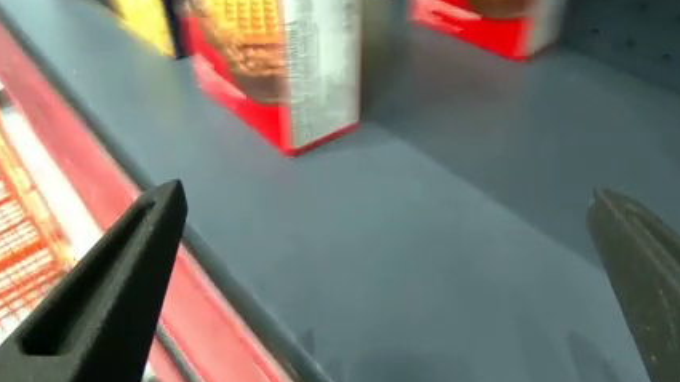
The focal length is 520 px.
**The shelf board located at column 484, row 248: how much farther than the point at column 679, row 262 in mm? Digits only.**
140

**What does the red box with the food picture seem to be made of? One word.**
Cardboard

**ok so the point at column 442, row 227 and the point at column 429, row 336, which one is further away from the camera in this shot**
point at column 442, row 227

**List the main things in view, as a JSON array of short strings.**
["dark gripper fingers", "grey shelf", "red box with a food picture", "another red box", "yellow and dark blue item", "red shelf edge strip"]

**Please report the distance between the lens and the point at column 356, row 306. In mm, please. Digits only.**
213

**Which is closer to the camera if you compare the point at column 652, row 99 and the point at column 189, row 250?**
point at column 189, row 250

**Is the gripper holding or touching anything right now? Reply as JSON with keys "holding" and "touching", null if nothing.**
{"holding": null, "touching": null}

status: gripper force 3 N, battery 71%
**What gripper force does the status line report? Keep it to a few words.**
3 N

